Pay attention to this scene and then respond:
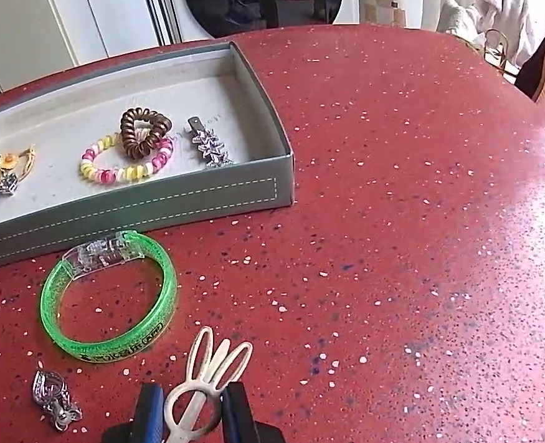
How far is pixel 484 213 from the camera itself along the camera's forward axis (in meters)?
0.23

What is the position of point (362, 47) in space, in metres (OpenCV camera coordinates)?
(0.117, -0.214, 0.426)

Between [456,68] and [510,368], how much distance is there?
36.3 cm

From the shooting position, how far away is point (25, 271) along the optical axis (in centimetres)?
20.4

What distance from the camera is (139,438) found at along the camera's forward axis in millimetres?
72

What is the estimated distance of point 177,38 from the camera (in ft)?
3.77

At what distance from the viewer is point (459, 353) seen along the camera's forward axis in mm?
162

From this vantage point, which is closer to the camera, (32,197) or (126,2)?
(32,197)

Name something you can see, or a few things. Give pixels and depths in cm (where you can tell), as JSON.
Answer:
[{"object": "cream rabbit-ear hair clip", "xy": [200, 373]}, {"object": "round red speckled table", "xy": [450, 311], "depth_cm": 17.8}]

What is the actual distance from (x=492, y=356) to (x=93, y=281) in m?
0.22

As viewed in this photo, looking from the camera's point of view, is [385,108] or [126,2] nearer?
[385,108]

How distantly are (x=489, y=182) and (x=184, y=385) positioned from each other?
0.812 feet

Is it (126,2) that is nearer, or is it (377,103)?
(377,103)

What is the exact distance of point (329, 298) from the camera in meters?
0.18

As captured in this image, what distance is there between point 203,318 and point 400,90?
0.29 meters

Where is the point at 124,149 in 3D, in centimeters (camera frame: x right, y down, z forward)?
(-11.0, -5.9, 27.7)

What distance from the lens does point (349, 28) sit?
0.47 metres

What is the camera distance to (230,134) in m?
0.28
